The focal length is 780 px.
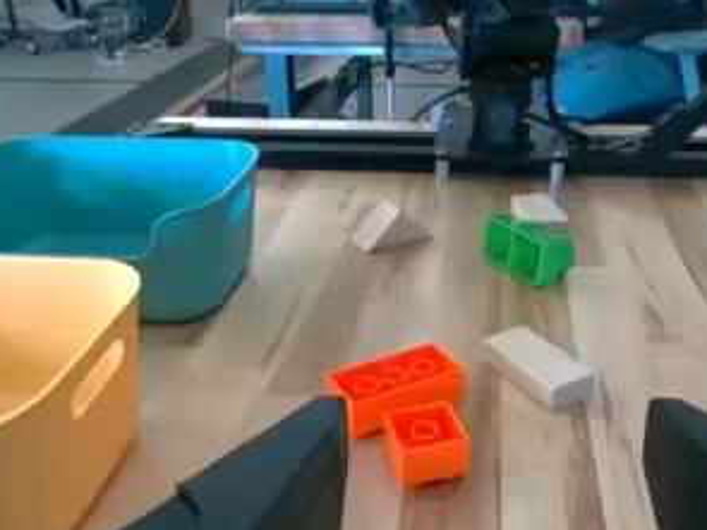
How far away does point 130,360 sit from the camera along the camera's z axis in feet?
1.194

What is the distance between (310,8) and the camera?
1.837m

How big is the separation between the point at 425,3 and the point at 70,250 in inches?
12.50

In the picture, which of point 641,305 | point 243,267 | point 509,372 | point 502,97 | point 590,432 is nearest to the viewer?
point 590,432

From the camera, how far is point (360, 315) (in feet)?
1.628

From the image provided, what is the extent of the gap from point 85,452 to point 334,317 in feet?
0.644

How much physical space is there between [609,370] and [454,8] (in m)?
0.307

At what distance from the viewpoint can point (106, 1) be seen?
4.553 meters

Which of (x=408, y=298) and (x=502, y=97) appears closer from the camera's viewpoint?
(x=408, y=298)

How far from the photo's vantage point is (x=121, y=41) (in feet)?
14.725

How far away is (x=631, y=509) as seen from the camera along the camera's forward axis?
0.323 meters

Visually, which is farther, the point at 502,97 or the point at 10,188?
the point at 502,97

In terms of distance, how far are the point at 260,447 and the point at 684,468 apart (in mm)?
51

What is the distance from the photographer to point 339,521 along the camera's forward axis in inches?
3.84

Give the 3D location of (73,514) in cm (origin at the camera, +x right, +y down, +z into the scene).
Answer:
(-11.5, 10.3, 32.9)

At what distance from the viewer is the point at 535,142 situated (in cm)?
73.2

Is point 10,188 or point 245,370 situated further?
point 10,188

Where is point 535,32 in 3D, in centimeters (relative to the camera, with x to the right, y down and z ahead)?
(15.2, -19.3, 64.1)

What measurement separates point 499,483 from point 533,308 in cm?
16.9

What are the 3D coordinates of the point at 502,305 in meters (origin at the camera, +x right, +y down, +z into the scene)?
(0.097, 0.027, 0.496)

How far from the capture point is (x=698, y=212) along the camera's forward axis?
624mm

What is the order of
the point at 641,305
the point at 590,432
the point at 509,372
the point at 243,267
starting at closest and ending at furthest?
the point at 590,432, the point at 509,372, the point at 641,305, the point at 243,267

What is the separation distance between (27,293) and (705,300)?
0.401 metres
